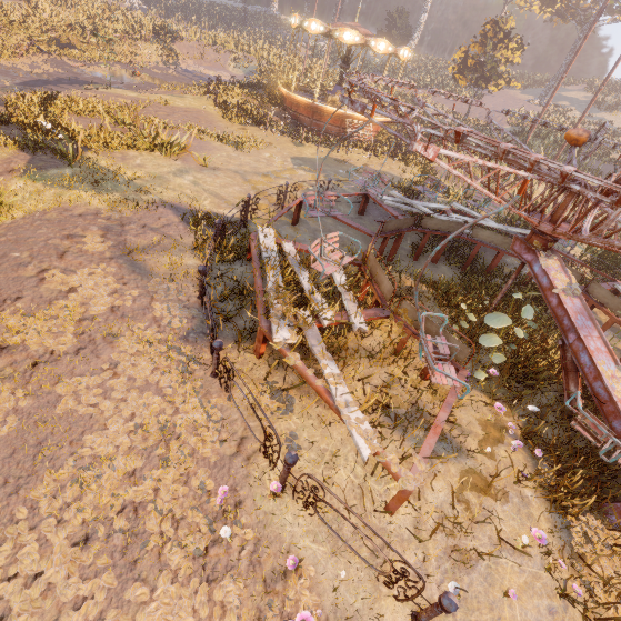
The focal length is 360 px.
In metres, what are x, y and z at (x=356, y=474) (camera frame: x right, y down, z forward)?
(0.62, 2.27, 4.85)

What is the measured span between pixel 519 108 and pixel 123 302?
48.9 metres

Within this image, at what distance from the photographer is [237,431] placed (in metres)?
4.90

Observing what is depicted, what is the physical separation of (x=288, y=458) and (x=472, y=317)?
15.9 ft

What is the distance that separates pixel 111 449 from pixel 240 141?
14.6 meters

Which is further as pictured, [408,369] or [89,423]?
[408,369]

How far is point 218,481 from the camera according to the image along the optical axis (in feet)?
14.1

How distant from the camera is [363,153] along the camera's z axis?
64.9 ft

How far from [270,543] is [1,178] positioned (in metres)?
10.5

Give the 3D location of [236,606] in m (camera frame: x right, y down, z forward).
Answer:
(-0.73, 2.91, 3.40)

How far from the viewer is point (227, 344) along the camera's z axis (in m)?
6.16

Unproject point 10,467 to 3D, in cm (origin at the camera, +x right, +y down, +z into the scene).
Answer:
(-338, 177, 386)

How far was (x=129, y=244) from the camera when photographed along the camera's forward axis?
782 centimetres

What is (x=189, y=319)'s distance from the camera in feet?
21.0

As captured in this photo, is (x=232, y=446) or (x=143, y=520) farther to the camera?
(x=232, y=446)

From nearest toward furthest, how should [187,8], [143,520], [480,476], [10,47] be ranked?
1. [143,520]
2. [480,476]
3. [10,47]
4. [187,8]

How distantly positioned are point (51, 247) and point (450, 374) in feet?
25.5

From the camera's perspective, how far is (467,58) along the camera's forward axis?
102 ft

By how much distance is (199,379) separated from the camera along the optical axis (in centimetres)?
530

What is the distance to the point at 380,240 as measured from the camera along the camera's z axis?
41.7ft

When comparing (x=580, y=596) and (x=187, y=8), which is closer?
(x=580, y=596)

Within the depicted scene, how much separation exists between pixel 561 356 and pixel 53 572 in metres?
8.35

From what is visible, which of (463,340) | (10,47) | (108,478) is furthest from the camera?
(10,47)
